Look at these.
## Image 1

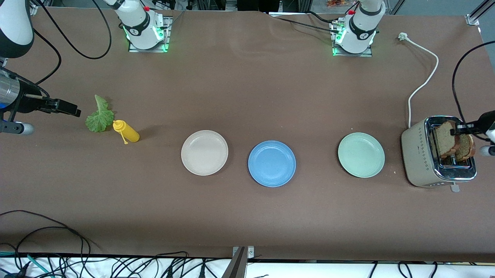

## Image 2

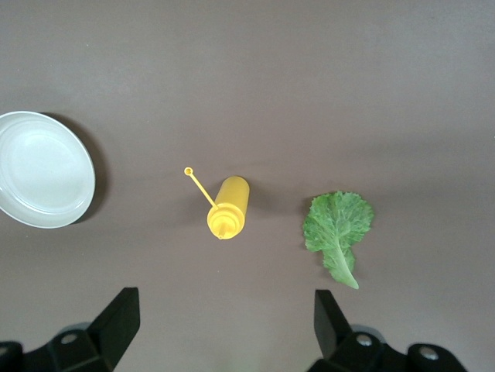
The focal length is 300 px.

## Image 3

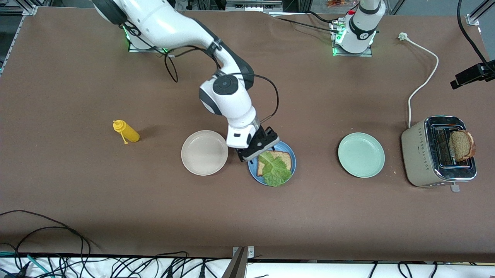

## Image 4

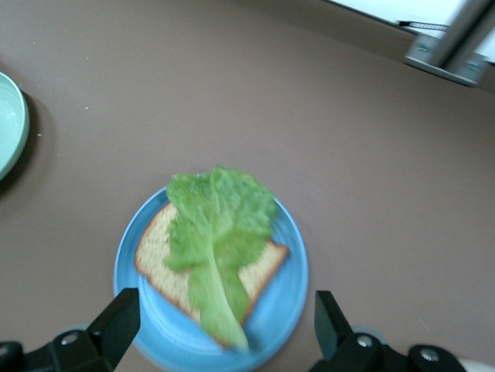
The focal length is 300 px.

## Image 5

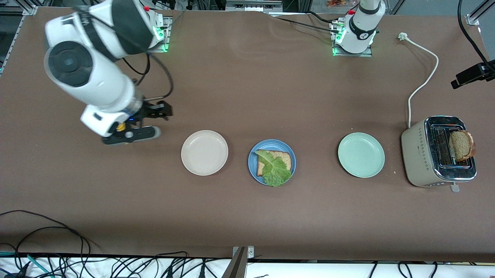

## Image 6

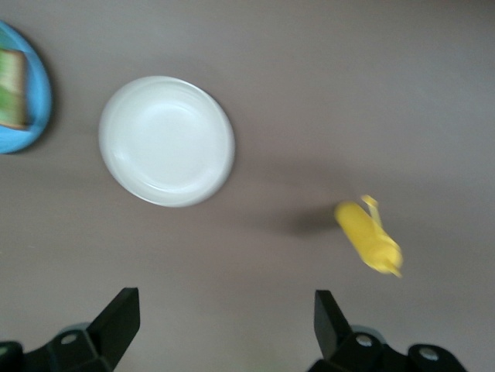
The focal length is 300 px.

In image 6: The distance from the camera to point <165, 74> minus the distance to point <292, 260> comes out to -9.4 cm.
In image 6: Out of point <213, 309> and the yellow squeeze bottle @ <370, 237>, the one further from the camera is point <213, 309>.
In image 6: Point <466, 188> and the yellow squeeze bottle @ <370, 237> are 24.4 cm apart.
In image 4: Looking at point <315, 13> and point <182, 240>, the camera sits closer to point <182, 240>.
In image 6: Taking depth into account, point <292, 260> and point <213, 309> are 18.3 cm apart.
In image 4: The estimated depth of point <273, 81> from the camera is 38.2 cm.
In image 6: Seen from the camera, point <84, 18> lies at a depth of 43.3 cm.
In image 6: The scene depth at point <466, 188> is 51.0 cm.
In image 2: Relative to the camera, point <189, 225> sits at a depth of 53.0 cm.
